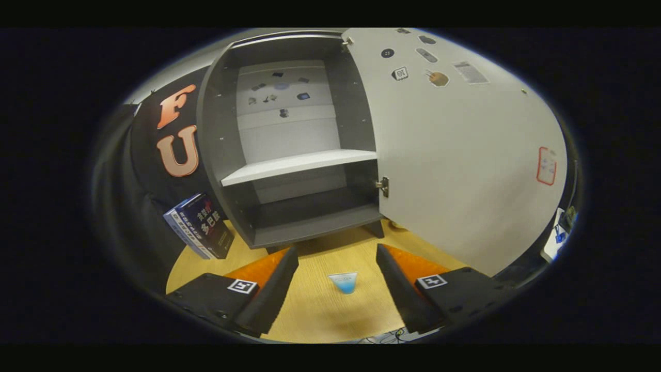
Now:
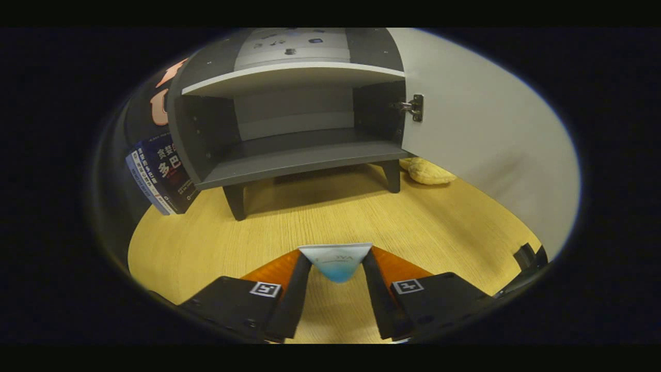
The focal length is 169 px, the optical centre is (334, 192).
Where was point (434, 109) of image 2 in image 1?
[397, 187]
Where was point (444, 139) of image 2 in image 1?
[405, 207]
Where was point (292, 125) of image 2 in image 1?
[298, 189]
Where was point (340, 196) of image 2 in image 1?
[342, 246]
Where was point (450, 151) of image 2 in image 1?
[409, 214]
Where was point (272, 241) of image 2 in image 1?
[302, 279]
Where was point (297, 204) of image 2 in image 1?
[313, 254]
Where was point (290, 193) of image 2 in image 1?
[307, 246]
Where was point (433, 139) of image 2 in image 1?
[399, 206]
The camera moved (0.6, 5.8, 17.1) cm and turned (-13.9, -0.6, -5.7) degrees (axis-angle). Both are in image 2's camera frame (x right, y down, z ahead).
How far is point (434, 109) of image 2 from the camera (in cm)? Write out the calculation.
Match in image 1: (397, 187)
Lens distortion: too large to triangulate
Estimated depth ≈ 19.9 cm
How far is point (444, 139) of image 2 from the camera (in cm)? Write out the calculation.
Match in image 1: (405, 207)
Lens distortion: too large to triangulate
Estimated depth ≈ 20.6 cm
